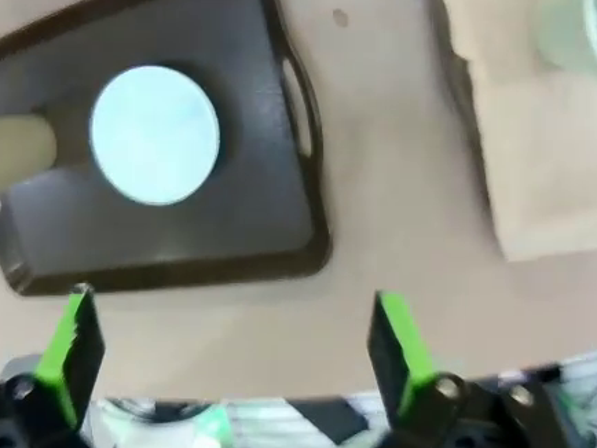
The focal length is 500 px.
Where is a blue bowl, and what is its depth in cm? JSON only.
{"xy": [156, 136], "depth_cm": 41.0}
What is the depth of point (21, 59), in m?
0.50
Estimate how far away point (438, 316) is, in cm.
42.4
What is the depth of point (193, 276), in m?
0.48
